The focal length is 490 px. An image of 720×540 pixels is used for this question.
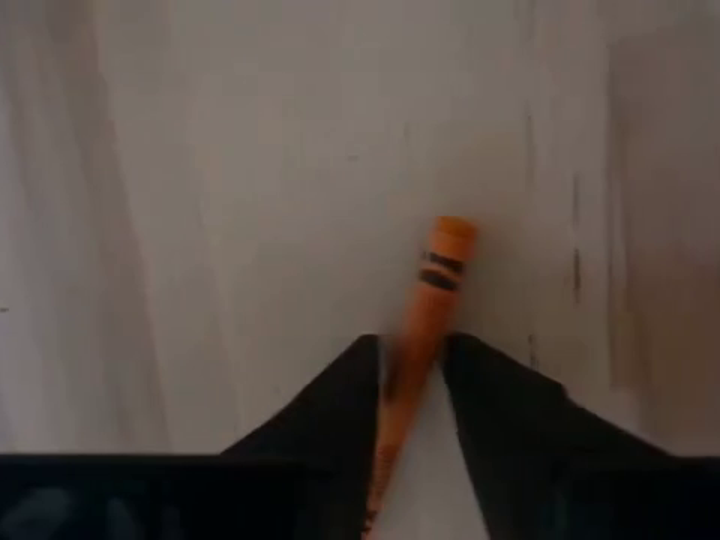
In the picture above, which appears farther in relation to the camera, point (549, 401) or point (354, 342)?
point (354, 342)

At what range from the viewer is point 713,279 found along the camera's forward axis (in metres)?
0.089

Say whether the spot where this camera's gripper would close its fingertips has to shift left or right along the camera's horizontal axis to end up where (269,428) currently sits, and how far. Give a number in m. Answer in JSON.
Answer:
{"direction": "left", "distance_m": 0.027}

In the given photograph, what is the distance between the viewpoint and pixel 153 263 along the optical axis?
0.356 ft

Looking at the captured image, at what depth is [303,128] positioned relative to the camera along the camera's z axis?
0.320ft

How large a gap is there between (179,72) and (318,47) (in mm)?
29

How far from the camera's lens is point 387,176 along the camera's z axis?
9.5 centimetres

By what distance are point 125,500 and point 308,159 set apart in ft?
0.245

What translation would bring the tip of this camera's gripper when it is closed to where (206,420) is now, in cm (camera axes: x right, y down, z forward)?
(-5.0, 1.5, 0.4)

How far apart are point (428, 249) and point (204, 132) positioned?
2.04 inches

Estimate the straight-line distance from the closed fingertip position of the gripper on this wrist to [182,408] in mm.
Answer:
57

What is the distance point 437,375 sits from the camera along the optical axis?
0.098 meters

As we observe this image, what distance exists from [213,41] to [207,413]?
0.262 feet

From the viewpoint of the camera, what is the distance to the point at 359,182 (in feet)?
0.315

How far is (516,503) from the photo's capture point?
0.072m

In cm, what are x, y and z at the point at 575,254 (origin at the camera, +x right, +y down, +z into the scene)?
(4.1, -0.3, 9.0)

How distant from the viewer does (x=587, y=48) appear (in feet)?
0.283

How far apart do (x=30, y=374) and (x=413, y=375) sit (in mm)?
93

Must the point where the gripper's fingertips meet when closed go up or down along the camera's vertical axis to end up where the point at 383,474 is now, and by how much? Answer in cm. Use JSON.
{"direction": "down", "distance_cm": 2.2}

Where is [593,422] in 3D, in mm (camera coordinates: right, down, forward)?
(32, 21, 64)

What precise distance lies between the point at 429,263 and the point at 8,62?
0.099 m

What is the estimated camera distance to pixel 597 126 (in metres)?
0.088

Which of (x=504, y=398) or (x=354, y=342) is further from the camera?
(x=354, y=342)

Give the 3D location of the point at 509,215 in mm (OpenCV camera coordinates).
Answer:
(29, -10, 92)

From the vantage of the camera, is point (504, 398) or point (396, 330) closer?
point (504, 398)
